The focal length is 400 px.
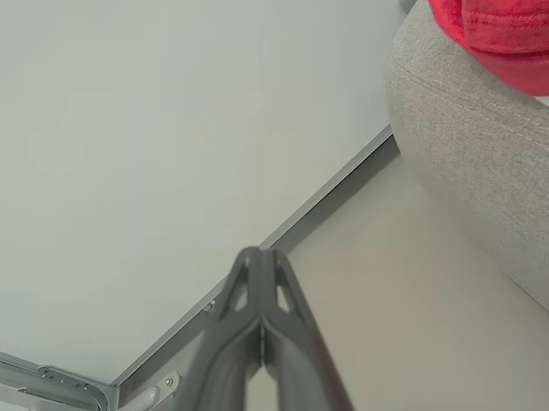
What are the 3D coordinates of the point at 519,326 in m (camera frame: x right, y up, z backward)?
(0.280, -0.139, -0.466)

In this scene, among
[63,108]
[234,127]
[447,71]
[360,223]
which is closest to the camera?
[447,71]

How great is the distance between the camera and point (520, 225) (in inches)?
9.70

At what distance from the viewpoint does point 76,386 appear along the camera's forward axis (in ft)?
2.689

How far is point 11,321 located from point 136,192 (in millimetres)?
366

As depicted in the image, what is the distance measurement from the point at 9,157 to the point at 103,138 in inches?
5.39

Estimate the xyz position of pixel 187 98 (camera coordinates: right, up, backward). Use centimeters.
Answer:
(-12.7, 15.6, -58.7)

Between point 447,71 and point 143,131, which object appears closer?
point 447,71

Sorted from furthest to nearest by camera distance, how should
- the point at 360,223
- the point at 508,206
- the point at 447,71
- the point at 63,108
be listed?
the point at 360,223 > the point at 63,108 > the point at 447,71 > the point at 508,206

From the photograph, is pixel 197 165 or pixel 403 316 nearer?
pixel 403 316

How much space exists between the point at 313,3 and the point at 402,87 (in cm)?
29.9

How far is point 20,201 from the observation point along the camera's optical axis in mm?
596

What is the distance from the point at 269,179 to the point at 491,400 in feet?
1.436

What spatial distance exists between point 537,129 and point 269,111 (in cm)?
45.0

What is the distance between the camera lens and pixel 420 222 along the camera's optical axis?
639mm

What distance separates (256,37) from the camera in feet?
1.870

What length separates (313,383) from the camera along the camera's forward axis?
0.213 feet

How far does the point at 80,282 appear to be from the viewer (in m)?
0.703

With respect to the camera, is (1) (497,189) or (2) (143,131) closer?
(1) (497,189)

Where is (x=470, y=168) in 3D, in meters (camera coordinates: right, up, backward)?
(0.128, 0.024, -0.272)

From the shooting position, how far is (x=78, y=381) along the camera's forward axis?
82.5cm

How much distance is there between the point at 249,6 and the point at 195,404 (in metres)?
0.571

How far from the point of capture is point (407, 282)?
0.597 meters
